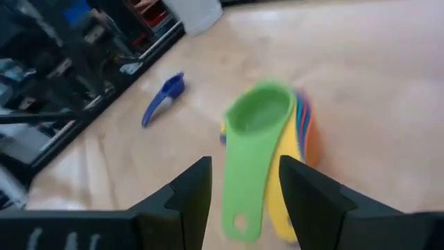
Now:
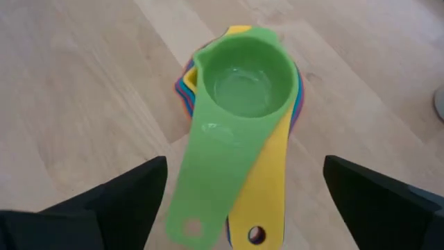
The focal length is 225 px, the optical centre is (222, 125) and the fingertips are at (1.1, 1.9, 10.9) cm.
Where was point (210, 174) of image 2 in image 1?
[241, 176]
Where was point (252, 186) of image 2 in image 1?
[275, 176]
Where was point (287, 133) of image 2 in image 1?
[295, 131]
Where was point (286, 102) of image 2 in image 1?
[287, 113]
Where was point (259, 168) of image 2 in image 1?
[277, 162]
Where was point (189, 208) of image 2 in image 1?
[233, 207]
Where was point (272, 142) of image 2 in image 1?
[283, 141]
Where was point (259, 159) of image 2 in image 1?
[276, 155]
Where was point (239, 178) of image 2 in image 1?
[261, 169]
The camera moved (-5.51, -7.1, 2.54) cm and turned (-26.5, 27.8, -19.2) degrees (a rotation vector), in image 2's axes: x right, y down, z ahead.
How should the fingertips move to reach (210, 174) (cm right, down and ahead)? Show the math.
Same point in image 1: (241, 176)
Lens distortion: small
Corrected for the turn = (241, 176) rotated by (26.5, -27.8, 19.2) degrees = (125, 53)
Disparity in y = 53 − 174 = -121 px
Pixels from centre = 53 − 125 = -72 px
Depth = (focal length × move down − pixels from centre × move ahead) ÷ disparity = (225 × (-7.1) − (-72) × 2.54) ÷ (-121) = (-1597.5 − (-182.88)) ÷ (-121) = -1414.62 ÷ (-121) = 11.7 cm
Right of the camera = (x − centre x) × depth ÷ focal length = (210 − 222) × 11.7 ÷ 225 = -0.6 cm
Down from the camera = (y − centre y) × depth ÷ focal length = (174 − 125) × 11.7 ÷ 225 = 2.5 cm
From the fingertips = (right, down, depth) − fingertips = (-0.6, 2.5, 11.7) − (1.1, 1.9, 10.9) = (-1.7, 0.6, 0.8) cm
Is that point where the fingertips would close? yes
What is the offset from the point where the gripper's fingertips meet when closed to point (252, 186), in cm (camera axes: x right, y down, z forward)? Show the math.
Same point in image 1: (275, 176)
Lens distortion: small
Corrected for the turn = (275, 176) rotated by (26.5, -27.8, 19.2) degrees = (162, 66)
Disparity in y = 66 − 186 = -120 px
Pixels from centre = 66 − 125 = -59 px
Depth = (focal length × move down − pixels from centre × move ahead) ÷ disparity = (225 × (-7.1) − (-59) × 2.54) ÷ (-120) = (-1597.5 − (-149.86)) ÷ (-120) = -1447.64 ÷ (-120) = 12.1 cm
Right of the camera = (x − centre x) × depth ÷ focal length = (252 − 222) × 12.1 ÷ 225 = 1.6 cm
Down from the camera = (y − centre y) × depth ÷ focal length = (186 − 125) × 12.1 ÷ 225 = 3.3 cm
From the fingertips = (right, down, depth) − fingertips = (1.6, 3.3, 12.1) − (1.1, 1.9, 10.9) = (0.5, 1.4, 1.2) cm
Is that point where the fingertips would close? maybe
